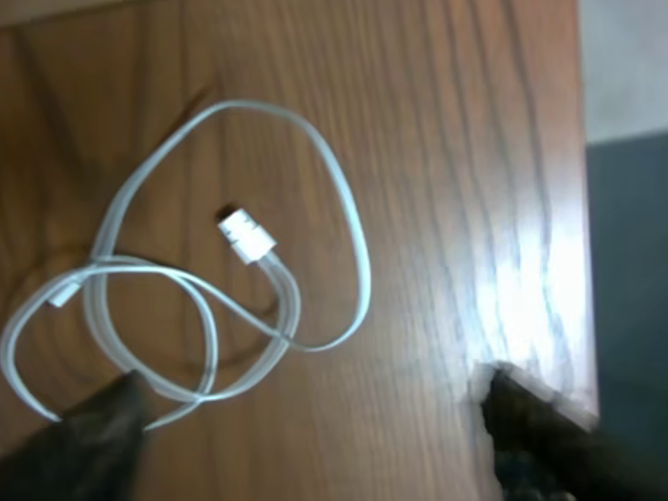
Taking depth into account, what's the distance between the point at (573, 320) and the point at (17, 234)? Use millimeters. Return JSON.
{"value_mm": 297}

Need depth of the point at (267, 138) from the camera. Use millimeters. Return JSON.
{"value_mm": 229}

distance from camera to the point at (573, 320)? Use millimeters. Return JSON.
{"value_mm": 258}

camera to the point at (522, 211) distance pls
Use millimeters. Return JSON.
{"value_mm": 244}

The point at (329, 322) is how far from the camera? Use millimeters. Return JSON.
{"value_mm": 250}

